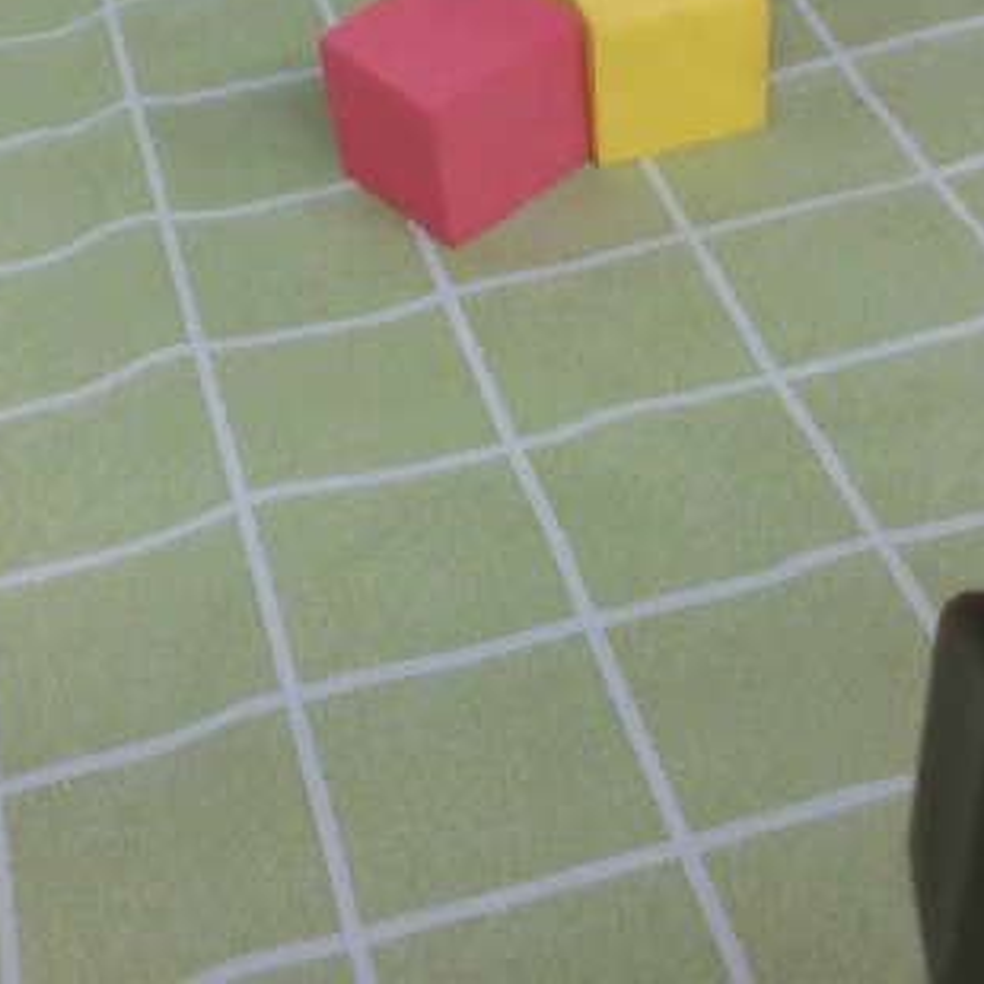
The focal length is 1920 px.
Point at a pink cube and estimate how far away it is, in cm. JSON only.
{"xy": [460, 84], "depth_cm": 37.6}
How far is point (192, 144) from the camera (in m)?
0.43
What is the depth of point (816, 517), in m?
0.33
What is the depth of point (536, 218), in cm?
39.9
